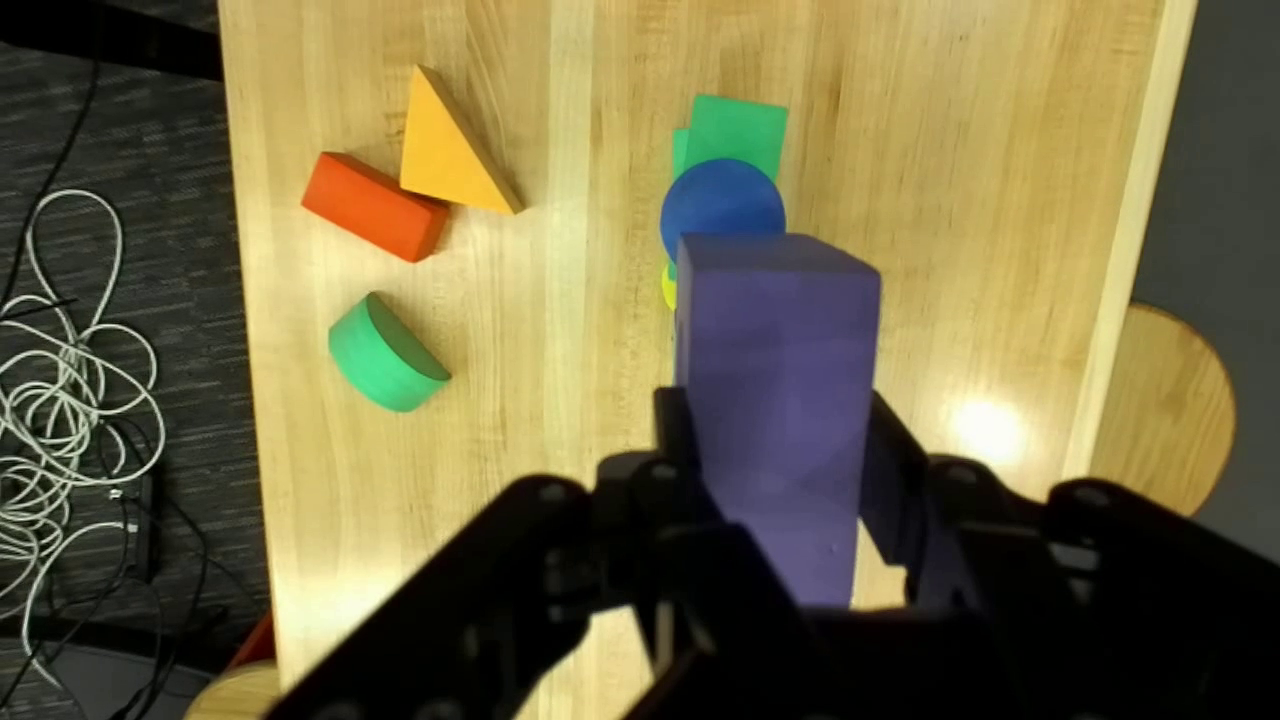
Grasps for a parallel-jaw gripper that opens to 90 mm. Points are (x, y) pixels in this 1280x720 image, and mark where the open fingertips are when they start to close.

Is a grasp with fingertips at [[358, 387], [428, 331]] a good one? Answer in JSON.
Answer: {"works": true}

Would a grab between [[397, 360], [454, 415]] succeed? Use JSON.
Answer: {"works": false, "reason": "finger_hits_object"}

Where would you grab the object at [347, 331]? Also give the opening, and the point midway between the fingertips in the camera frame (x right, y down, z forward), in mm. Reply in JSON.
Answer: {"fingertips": [[356, 293], [422, 408]], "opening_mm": 90, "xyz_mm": [-171, -6, 501]}

